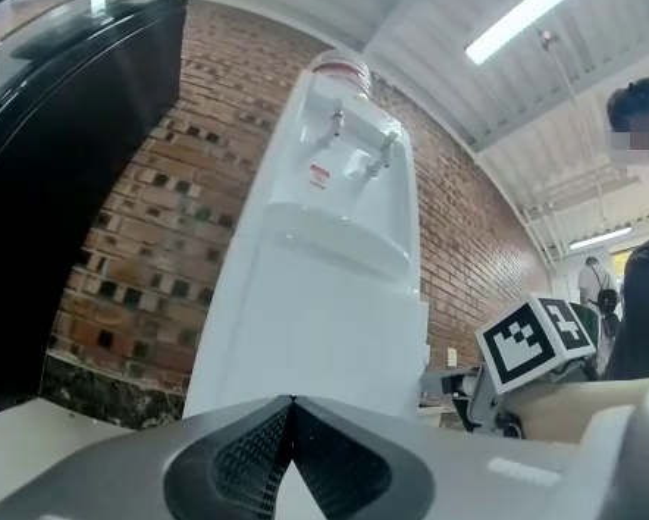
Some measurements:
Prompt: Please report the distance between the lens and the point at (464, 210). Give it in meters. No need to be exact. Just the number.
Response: 1.53

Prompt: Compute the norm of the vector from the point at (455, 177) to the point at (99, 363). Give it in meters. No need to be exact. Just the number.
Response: 2.24

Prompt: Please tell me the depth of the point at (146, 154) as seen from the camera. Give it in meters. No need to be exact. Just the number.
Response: 0.55

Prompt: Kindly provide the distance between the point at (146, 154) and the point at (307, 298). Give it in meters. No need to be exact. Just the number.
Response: 0.72

